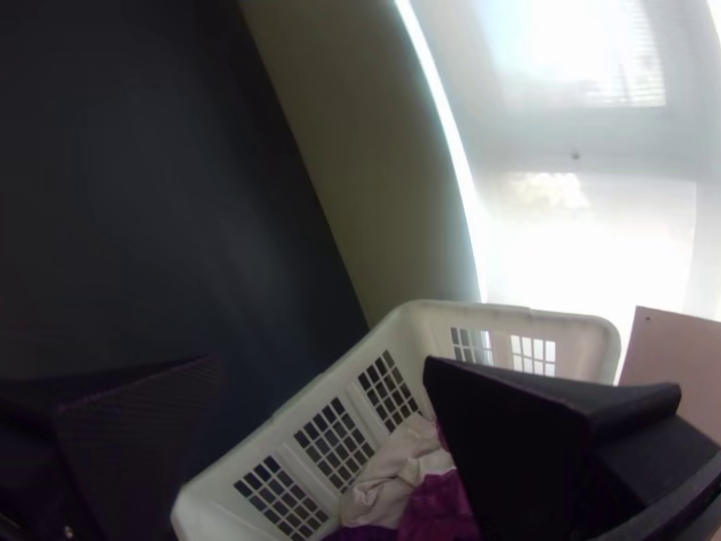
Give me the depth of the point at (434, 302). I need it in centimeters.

60.5cm

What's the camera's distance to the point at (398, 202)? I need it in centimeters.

87.9cm

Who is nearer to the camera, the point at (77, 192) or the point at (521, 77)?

the point at (521, 77)

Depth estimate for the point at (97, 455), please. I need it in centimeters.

4.2cm

